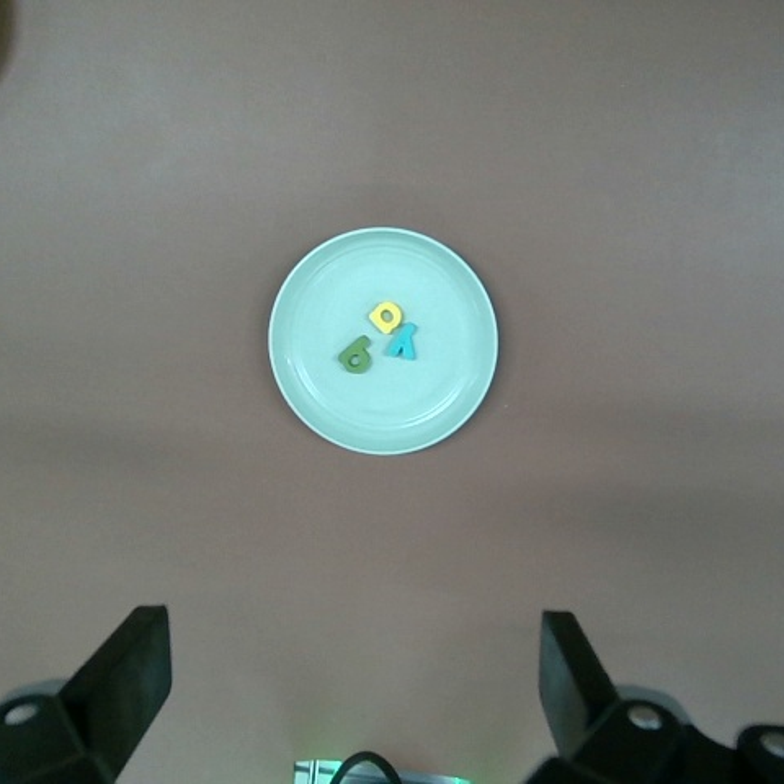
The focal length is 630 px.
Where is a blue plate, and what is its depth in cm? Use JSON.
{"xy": [418, 384], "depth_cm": 57.6}
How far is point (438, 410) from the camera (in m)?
0.577
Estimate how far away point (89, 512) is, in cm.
62.9
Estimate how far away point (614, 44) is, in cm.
50.6
